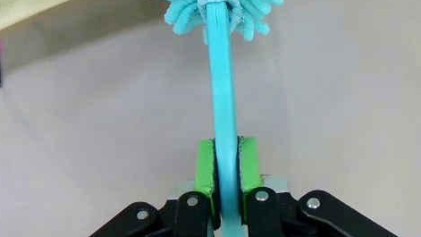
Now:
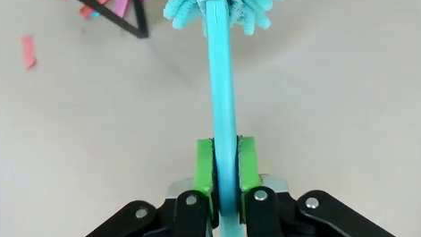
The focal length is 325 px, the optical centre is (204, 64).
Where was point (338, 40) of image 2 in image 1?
[159, 91]
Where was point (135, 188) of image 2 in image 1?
[0, 215]
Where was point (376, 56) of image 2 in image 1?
[200, 107]
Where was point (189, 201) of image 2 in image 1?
on the gripper
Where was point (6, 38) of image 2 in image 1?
out of view
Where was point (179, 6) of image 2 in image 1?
moved
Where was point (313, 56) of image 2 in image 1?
[133, 108]
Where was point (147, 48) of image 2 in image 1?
[1, 97]
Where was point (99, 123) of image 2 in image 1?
out of view
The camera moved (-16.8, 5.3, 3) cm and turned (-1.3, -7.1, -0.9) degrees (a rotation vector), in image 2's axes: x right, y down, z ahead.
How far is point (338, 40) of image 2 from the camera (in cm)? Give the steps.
Match in image 1: (159, 91)
Lens distortion: too large to triangulate
Estimated depth ≈ 37.0 cm
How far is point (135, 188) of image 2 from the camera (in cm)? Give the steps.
Match in image 1: (0, 215)
Lens distortion: too large to triangulate
Estimated depth ≈ 38.3 cm
